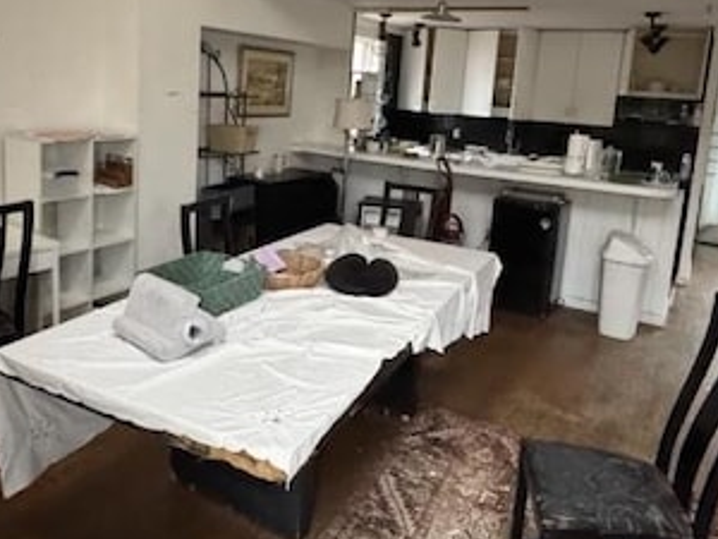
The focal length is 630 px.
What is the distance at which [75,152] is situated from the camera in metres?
3.15

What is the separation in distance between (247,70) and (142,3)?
134 cm

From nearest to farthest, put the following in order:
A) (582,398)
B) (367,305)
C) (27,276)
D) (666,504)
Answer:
(666,504) → (367,305) → (27,276) → (582,398)

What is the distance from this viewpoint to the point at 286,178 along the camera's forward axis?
454 cm

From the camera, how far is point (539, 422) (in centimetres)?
310

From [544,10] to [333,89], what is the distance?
73.2 inches

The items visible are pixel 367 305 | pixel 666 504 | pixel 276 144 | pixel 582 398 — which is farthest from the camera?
pixel 276 144

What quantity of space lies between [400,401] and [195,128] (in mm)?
1924

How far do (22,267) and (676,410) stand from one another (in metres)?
2.49

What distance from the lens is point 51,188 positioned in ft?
9.91

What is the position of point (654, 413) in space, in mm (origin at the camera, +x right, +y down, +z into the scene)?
(1452, 678, 3303)

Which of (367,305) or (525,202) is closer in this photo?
(367,305)

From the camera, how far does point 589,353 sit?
399 cm

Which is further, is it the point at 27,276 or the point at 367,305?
the point at 27,276

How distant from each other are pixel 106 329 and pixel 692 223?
528 centimetres

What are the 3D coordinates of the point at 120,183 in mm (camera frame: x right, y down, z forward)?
(-1300, -483, 3327)

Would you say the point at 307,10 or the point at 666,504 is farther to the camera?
the point at 307,10

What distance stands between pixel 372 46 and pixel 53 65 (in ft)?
12.4

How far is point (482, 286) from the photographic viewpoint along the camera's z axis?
9.31ft

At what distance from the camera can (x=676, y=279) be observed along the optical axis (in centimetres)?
557

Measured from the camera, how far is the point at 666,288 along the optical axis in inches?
183

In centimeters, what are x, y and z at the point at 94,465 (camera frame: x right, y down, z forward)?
(-102, 73, 248)

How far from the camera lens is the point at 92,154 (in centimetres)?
313
